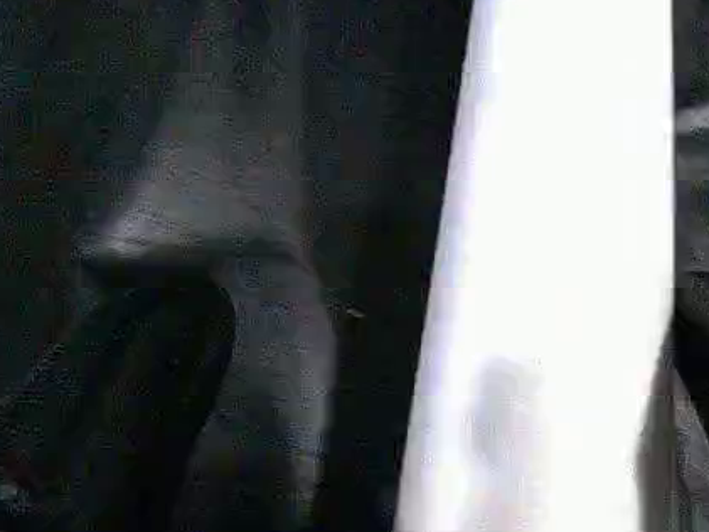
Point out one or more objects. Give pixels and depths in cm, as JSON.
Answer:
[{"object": "leg", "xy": [561, 250], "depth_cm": 9.5}]

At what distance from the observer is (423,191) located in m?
0.155

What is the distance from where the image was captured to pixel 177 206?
15.8 centimetres

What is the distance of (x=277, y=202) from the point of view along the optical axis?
0.514 feet

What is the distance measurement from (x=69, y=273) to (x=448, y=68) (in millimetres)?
101

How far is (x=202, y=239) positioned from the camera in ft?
0.510

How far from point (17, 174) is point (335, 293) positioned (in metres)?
0.081

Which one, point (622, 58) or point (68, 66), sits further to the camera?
point (68, 66)

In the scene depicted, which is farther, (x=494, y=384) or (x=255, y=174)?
(x=255, y=174)

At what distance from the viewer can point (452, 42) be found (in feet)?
0.537

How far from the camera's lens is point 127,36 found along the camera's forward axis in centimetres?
16.9

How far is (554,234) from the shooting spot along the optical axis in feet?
0.315

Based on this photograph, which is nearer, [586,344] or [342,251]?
[586,344]

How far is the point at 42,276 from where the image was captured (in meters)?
0.155

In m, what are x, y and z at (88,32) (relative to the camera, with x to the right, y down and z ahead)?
(-0.067, -0.059, 0.170)

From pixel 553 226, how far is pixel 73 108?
123 mm

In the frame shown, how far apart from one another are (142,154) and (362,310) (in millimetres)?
65

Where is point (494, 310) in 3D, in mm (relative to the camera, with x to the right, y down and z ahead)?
(20, 6, 93)
